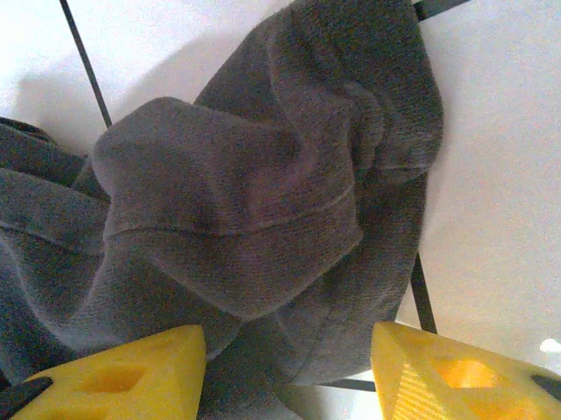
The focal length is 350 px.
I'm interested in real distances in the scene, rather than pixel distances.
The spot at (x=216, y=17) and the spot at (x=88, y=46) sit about 6.0 cm from each other.
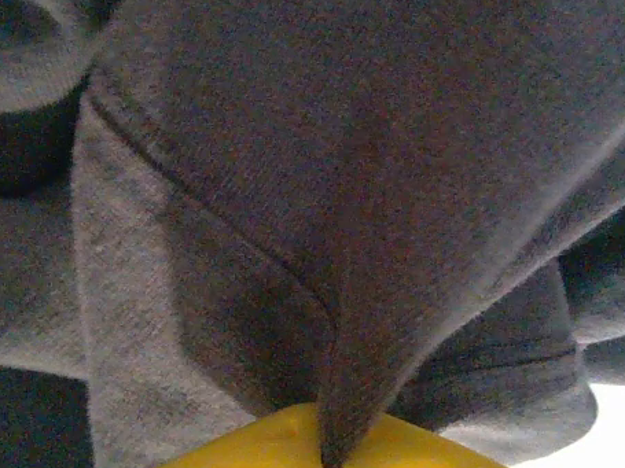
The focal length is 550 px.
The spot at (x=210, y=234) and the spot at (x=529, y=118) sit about 5.8 cm from each other.
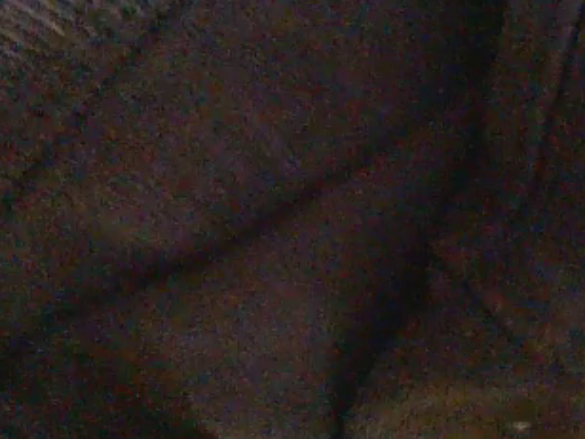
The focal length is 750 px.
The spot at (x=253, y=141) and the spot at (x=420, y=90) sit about 2.0 cm from each other.
